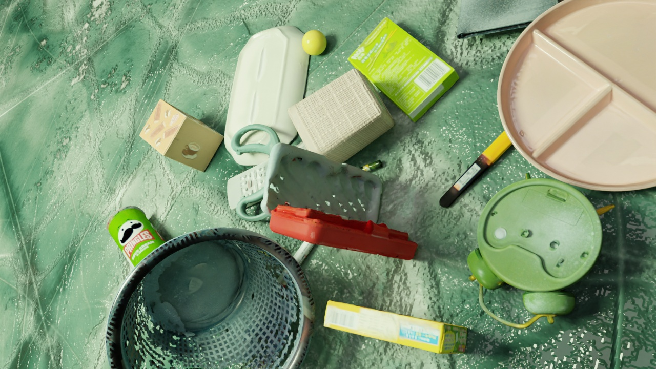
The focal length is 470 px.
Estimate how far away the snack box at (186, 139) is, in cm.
83.5
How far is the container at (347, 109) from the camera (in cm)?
65.0
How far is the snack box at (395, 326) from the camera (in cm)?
53.1
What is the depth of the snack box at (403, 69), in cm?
67.1
